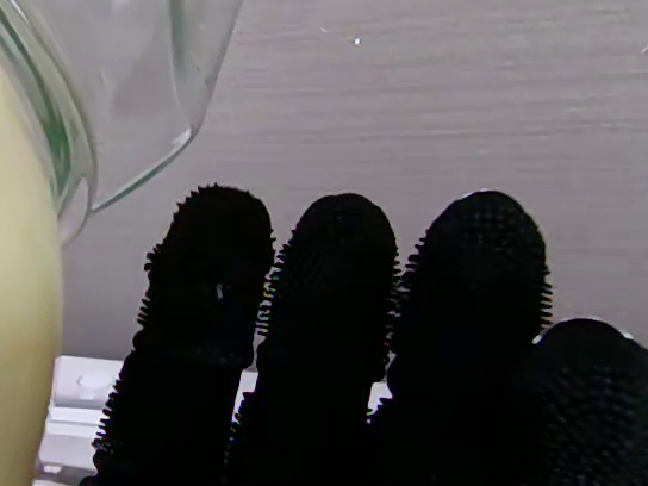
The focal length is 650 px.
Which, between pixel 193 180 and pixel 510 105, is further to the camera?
pixel 193 180

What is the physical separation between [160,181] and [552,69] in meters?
0.174

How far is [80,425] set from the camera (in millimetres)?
410

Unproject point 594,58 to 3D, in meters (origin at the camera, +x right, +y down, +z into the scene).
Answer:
(0.086, -0.059, 0.231)

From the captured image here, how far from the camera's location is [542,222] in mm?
297

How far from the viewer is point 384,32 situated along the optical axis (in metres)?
0.231

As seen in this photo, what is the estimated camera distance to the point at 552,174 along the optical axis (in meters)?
0.275

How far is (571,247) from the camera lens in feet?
1.010

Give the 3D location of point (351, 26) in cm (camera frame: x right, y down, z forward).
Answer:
(0.8, -7.3, 23.1)

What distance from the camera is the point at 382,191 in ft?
0.968

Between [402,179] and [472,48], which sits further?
[402,179]

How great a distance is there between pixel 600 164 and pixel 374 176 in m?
0.086

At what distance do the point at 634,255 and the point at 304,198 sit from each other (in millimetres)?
146

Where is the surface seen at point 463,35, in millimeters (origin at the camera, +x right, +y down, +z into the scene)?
(45, -68, 229)

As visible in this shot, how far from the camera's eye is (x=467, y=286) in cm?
9.3

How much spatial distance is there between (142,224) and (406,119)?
0.155m

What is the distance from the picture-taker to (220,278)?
0.315ft

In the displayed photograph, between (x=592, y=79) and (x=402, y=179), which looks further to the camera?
(x=402, y=179)

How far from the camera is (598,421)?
0.273 feet

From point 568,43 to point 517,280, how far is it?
0.520ft

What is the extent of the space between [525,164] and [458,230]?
189 mm
